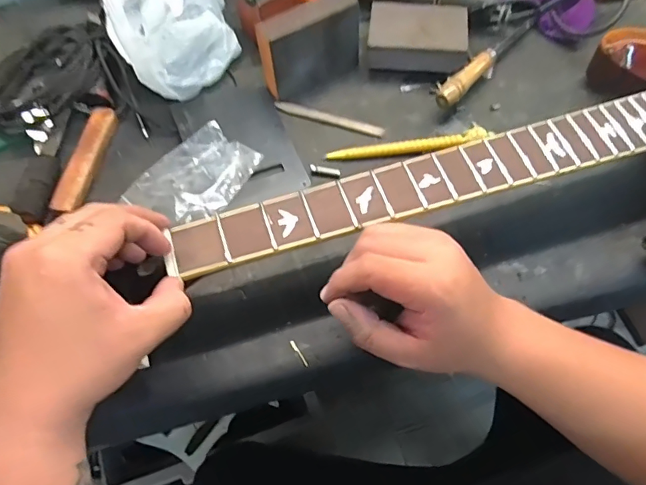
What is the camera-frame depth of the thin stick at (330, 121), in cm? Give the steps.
Edges: (274, 104), (384, 134)
Real size across the line of sight ≈ 11.3 cm
Size in the image = √((384 − 274)² + (134 − 104)²) = 114 px
Focal length ≈ 470 px
Depth = focal length × real size ÷ size in the image = 470 × 11.3 ÷ 114 = 46.6 cm
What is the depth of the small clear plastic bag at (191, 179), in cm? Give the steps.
Edges: (127, 203), (215, 120)
Real size across the line of sight ≈ 10.9 cm
Size in the image = √((215 − 127)² + (203 − 120)²) = 121 px
Depth = focal length × real size ÷ size in the image = 470 × 10.9 ÷ 121 = 42.3 cm
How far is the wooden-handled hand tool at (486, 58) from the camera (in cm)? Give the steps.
Edges: (440, 108), (533, 17)
Real size across the line of sight ≈ 13.4 cm
Size in the image = √((533 − 440)² + (108 − 17)²) = 130 px
Depth = focal length × real size ÷ size in the image = 470 × 13.4 ÷ 130 = 48.4 cm
